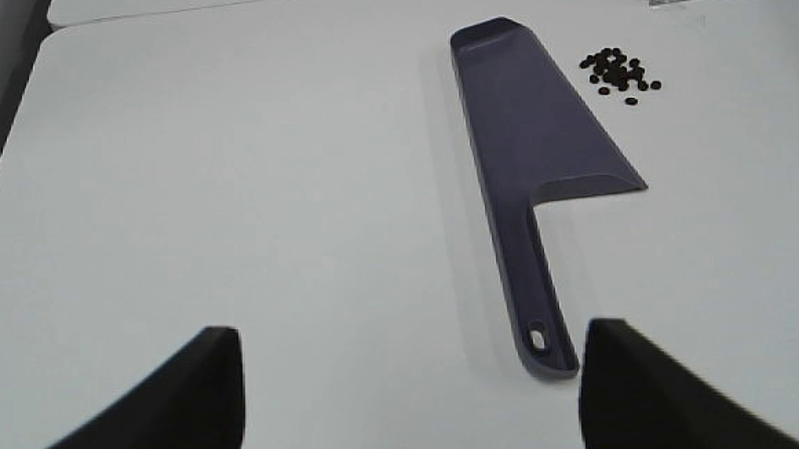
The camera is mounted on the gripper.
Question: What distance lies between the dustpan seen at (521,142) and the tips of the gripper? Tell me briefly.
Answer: Looks like 16.3 inches.

